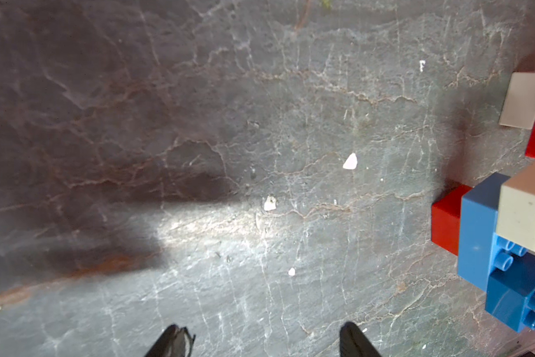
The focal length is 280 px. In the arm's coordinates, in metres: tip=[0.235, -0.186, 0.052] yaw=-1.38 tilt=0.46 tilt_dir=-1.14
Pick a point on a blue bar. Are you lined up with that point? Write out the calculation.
Blue bar: at (479, 234)
Going straight down, the gripper lands at: (223, 266)
Offset right in the picture: about 0.148 m
Offset up in the picture: about -0.005 m (measured in the arm's xy plane; from this camera angle, the point appears above the landing spot)
Picture right, in the arm's axes = (cos(yaw), sin(yaw)) = (cos(-1.38), sin(-1.38)) = (0.190, -0.982)
Picture up, in the arm's axes = (-sin(yaw), cos(yaw)) = (0.982, 0.190)
Move = offset right * picture right + offset up * picture up = 0.148 * (0.190, -0.982) + (-0.005) * (0.982, 0.190) = (0.023, -0.146) m
New position = tip + move = (0.235, -0.186) + (0.023, -0.146) = (0.258, -0.332) m
Length of the move = sqrt(0.023^2 + (-0.146)^2) = 0.148 m
Lined up (within 0.02 m)? 0.148 >= 0.02, so no
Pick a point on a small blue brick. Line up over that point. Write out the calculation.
Small blue brick: at (520, 298)
Going straight down, the gripper lands at: (223, 266)
Offset right in the picture: about 0.157 m
Offset up in the picture: about -0.034 m
Picture right, in the arm's axes = (cos(yaw), sin(yaw)) = (cos(-1.38), sin(-1.38)) = (0.190, -0.982)
Picture up, in the arm's axes = (-sin(yaw), cos(yaw)) = (0.982, 0.190)
Move = offset right * picture right + offset up * picture up = 0.157 * (0.190, -0.982) + (-0.034) * (0.982, 0.190) = (-0.004, -0.161) m
New position = tip + move = (0.235, -0.186) + (-0.004, -0.161) = (0.231, -0.347) m
Length of the move = sqrt((-0.004)^2 + (-0.161)^2) = 0.161 m
Lined up before the move (within 0.02 m)? 0.161 >= 0.02, so no
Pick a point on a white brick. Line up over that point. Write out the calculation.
White brick: at (528, 210)
Going straight down, the gripper lands at: (223, 266)
Offset right in the picture: about 0.139 m
Offset up in the picture: about 0.021 m
Picture right, in the arm's axes = (cos(yaw), sin(yaw)) = (cos(-1.38), sin(-1.38)) = (0.190, -0.982)
Picture up, in the arm's axes = (-sin(yaw), cos(yaw)) = (0.982, 0.190)
Move = offset right * picture right + offset up * picture up = 0.139 * (0.190, -0.982) + 0.021 * (0.982, 0.190) = (0.047, -0.133) m
New position = tip + move = (0.235, -0.186) + (0.047, -0.133) = (0.282, -0.319) m
Length of the move = sqrt(0.047^2 + (-0.133)^2) = 0.141 m
Lined up before the move (within 0.02 m)? 0.141 >= 0.02, so no
